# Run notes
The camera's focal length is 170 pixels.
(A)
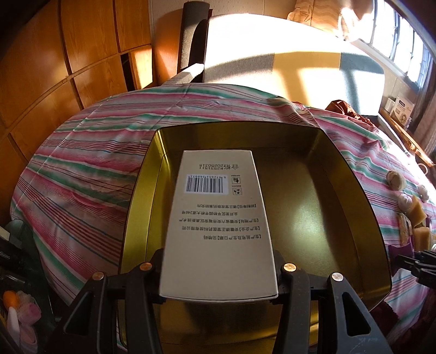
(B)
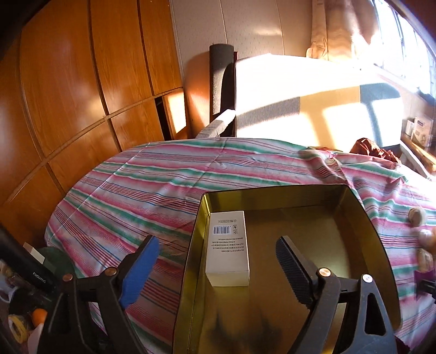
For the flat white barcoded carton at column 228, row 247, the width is 5.1 cm.
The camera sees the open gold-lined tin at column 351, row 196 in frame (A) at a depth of 18.1 cm.
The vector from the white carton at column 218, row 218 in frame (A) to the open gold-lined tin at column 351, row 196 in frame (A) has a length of 21.3 cm.
